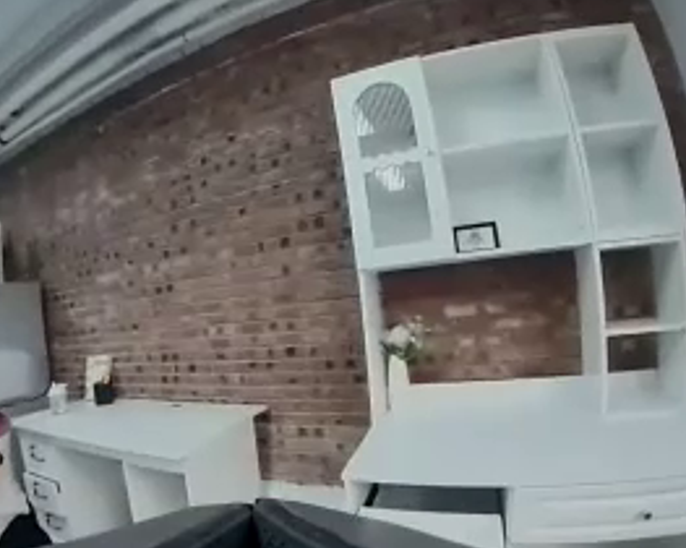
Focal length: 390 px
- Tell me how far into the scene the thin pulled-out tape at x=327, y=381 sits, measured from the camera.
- No thin pulled-out tape in view, so I can't say.
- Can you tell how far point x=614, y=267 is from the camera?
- Roughly 1.31 m from the viewpoint.
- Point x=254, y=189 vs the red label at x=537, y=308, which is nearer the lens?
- I can't spot any red label.
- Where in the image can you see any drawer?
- x=452, y=517
